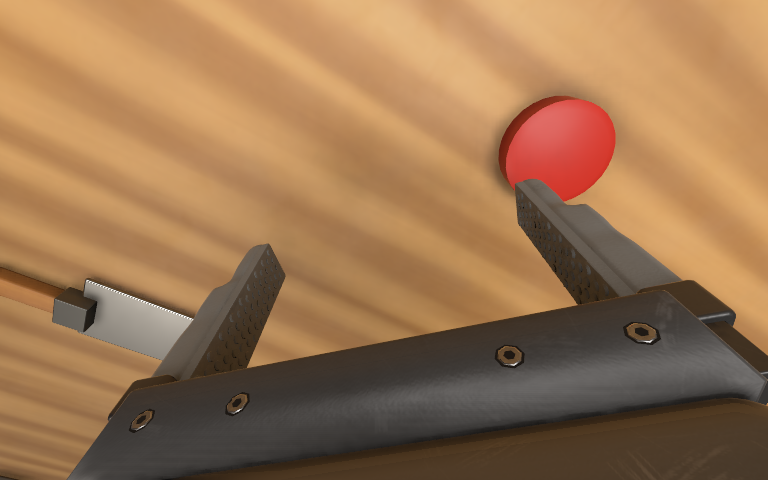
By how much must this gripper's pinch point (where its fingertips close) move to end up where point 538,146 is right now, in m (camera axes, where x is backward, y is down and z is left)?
(-0.008, -0.042, -0.071)

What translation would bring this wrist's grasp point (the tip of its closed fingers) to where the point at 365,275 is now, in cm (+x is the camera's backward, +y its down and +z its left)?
(-6.7, 2.6, 1.5)

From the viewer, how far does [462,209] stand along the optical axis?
7.66 inches

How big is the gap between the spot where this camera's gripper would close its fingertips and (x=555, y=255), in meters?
0.068

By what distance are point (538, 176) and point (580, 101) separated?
0.121 ft

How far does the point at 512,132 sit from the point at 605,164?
4.9cm

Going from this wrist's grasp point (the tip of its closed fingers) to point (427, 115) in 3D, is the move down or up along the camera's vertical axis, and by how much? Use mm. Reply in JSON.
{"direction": "up", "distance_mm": 59}

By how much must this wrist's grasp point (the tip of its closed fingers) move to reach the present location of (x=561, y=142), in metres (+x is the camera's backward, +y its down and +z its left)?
(-0.007, -0.043, -0.081)

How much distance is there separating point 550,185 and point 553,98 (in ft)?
0.136

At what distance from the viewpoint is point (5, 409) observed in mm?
296

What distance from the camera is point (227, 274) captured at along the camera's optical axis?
0.220 m

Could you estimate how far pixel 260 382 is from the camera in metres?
0.066

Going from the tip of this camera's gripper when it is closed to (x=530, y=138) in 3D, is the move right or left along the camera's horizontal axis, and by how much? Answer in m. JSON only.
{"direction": "right", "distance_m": 0.066}

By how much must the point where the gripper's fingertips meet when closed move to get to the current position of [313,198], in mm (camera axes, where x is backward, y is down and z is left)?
(-39, -20, 43)

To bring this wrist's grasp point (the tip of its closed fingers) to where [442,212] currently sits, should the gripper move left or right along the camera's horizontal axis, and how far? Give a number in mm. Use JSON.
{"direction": "right", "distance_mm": 31}

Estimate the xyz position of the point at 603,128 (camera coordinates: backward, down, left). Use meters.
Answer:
(-0.157, -0.052, -0.102)

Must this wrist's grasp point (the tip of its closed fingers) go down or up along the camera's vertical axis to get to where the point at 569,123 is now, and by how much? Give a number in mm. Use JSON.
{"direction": "up", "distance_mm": 51}

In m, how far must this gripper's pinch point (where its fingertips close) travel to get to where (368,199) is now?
0.046

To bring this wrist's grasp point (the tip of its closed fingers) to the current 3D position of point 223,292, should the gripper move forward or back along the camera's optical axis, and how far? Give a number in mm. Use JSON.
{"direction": "back", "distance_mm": 28}

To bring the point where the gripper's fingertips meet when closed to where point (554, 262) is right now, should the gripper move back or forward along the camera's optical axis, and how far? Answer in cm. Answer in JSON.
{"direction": "back", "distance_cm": 3.8}
